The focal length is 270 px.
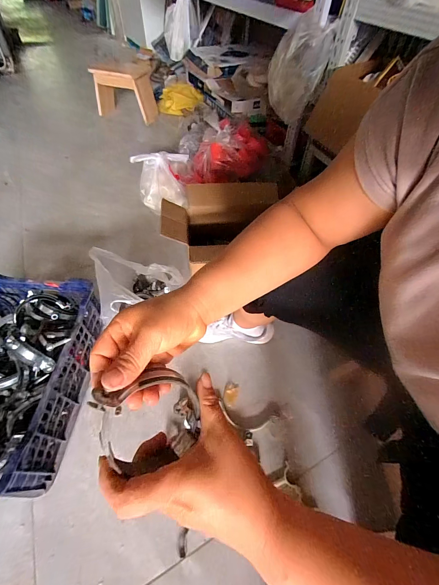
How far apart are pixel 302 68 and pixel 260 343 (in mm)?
908

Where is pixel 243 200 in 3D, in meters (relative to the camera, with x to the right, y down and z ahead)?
(0.083, -0.323, 0.884)

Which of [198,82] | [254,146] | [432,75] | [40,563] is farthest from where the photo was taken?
[198,82]

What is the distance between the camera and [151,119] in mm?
1543

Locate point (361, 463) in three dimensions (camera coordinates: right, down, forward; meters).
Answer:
(0.309, 0.363, 0.632)

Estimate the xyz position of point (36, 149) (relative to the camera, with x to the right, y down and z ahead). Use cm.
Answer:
(-108.3, -85.5, 148.8)

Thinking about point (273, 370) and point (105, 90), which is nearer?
point (273, 370)

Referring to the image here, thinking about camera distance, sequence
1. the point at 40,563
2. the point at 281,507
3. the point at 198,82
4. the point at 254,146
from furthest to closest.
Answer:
the point at 198,82, the point at 254,146, the point at 40,563, the point at 281,507

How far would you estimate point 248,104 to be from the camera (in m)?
1.291

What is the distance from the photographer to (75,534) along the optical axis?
597 mm

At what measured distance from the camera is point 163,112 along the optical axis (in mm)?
1737

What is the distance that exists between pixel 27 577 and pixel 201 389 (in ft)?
2.055

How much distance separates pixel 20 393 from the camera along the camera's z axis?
630 millimetres

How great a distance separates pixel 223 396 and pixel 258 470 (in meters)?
0.512

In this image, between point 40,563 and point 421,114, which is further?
point 40,563

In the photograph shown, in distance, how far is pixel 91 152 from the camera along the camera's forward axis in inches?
55.35

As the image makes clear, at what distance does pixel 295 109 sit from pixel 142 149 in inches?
40.08

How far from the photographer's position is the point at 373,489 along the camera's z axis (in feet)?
1.960

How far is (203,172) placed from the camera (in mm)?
1058

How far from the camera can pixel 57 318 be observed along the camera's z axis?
2.400ft

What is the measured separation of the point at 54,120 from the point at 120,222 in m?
1.059

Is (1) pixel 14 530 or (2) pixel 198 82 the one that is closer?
(1) pixel 14 530

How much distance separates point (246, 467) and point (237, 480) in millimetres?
11
